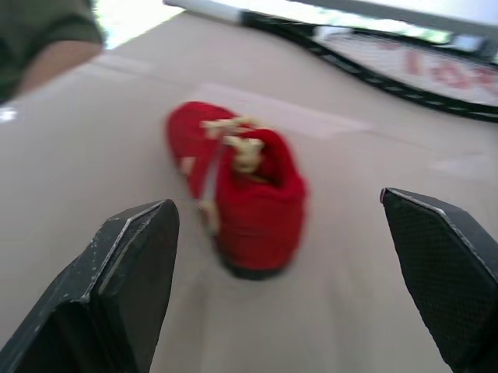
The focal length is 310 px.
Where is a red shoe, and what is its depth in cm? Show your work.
Position in the image: (247, 186)
Endpoints: (199, 203), (292, 158)
Span in pixels = √((292 - 199)² + (203 - 158)²) = 103 px
Physical span ≈ 5.8 cm
Depth = focal length · physical span / span in pixels = 310 · 5.8 / 103 = 17.5 cm
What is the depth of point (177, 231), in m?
0.098
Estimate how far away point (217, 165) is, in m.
0.160
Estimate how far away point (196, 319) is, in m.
0.152
